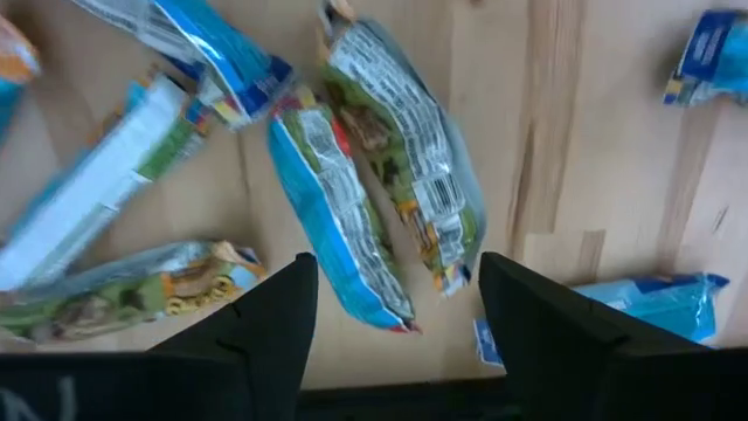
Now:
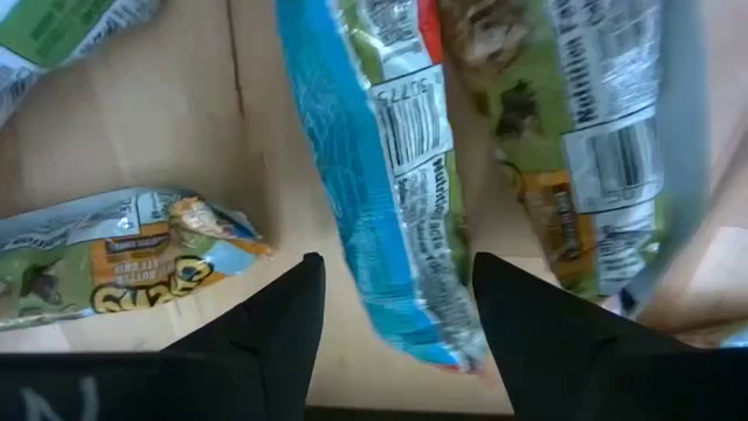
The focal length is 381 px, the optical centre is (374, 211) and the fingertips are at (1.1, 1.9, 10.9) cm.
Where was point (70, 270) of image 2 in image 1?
[150, 290]
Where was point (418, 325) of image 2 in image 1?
[368, 300]
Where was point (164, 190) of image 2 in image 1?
[199, 240]
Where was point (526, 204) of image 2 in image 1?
[403, 220]
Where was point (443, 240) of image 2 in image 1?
[374, 247]
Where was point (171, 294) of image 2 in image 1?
[211, 299]
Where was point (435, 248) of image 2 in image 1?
[370, 252]
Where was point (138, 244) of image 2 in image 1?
[188, 272]
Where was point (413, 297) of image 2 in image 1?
[360, 282]
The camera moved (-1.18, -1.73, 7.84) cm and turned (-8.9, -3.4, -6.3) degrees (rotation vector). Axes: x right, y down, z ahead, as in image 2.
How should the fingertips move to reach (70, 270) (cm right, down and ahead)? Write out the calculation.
Match in image 1: (150, 290)
Lens distortion: small
With the camera's turn undone = (150, 290) rotated by (8.9, 3.4, 6.3) degrees = (179, 206)
Parallax in x = 179 − 70 = 109 px
Pixels from centre = 179 − 374 = -195 px
Depth = (focal length × move right − pixels from centre × move ahead) / parallax = (381 × (-1.18) − (-195) × 7.84) / 109 = (-449.58 − (-1528.8)) / 109 = 1079.22 / 109 = 9.9 cm
Right of the camera = (x − centre x) × depth / focal length = (70 − 374) × 9.9 / 381 = -7.9 cm
Down from the camera = (y − centre y) × depth / focal length = (270 − 211) × 9.9 / 381 = 1.5 cm
Offset = (right, down, depth) − fingertips = (-7.9, 1.5, 9.9) − (1.1, 1.9, 10.9) = (-9.0, -0.4, -1.0) cm
Would the fingertips close on that exact spot? no
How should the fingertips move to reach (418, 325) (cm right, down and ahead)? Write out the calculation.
Match in image 1: (368, 300)
Lens distortion: small
With the camera's turn undone = (368, 300) rotated by (8.9, 3.4, 6.3) degrees = (384, 239)
Parallax in y = 239 − 325 = -86 px
Pixels from centre = 239 − 211 = 28 px
Depth = (focal length × move down − pixels from centre × move ahead) / parallax = (381 × (-1.73) − 28 × 7.84) / (-86) = (-659.13 − 219.52) / (-86) = -878.65 / (-86) = 10.2 cm
Right of the camera = (x − centre x) × depth / focal length = (418 − 374) × 10.2 / 381 = 1.2 cm
Down from the camera = (y − centre y) × depth / focal length = (325 − 211) × 10.2 / 381 = 3.1 cm
Offset = (right, down, depth) − fingertips = (1.2, 3.1, 10.2) − (1.1, 1.9, 10.9) = (0.1, 1.2, -0.7) cm
Would the fingertips close on that exact spot? yes
